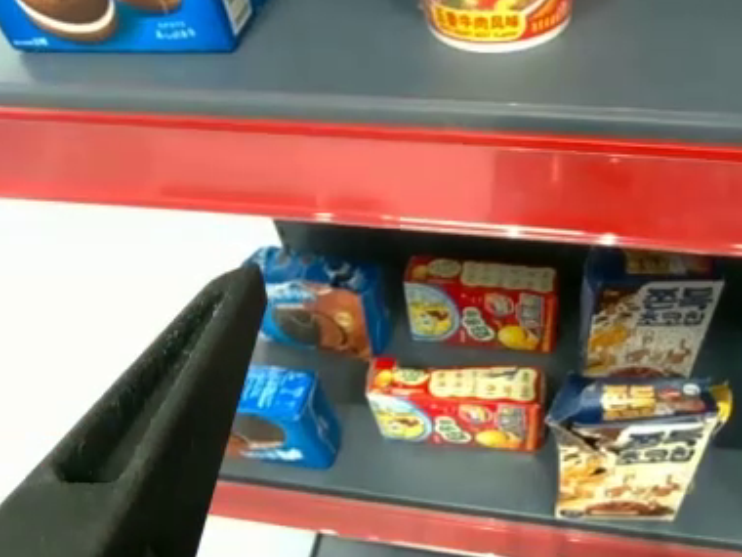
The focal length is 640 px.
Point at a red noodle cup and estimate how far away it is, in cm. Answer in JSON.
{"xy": [494, 4], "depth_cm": 24.4}
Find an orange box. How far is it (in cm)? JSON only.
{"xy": [469, 405], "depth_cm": 52.6}
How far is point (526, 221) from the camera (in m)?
0.244
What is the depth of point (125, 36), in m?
0.270
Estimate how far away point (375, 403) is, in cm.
53.9
